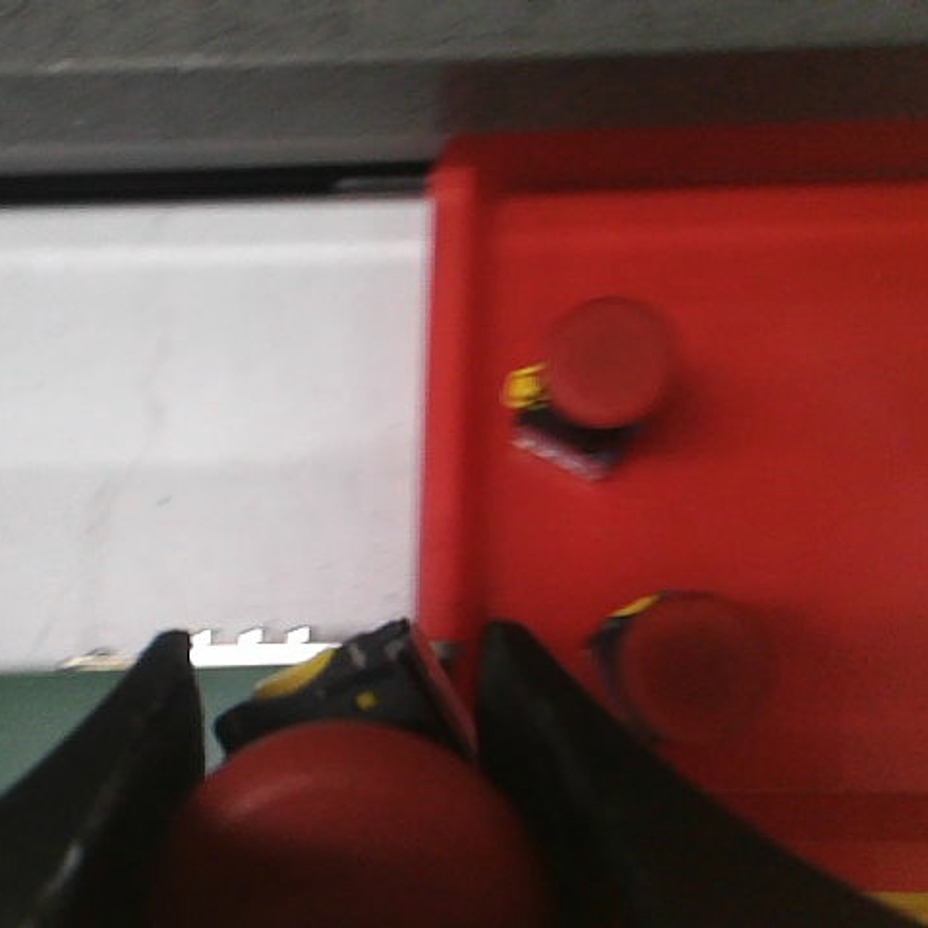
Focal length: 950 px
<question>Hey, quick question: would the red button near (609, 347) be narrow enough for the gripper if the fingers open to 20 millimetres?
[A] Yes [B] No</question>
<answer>B</answer>
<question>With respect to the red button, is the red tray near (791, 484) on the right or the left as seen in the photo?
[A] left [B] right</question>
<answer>B</answer>
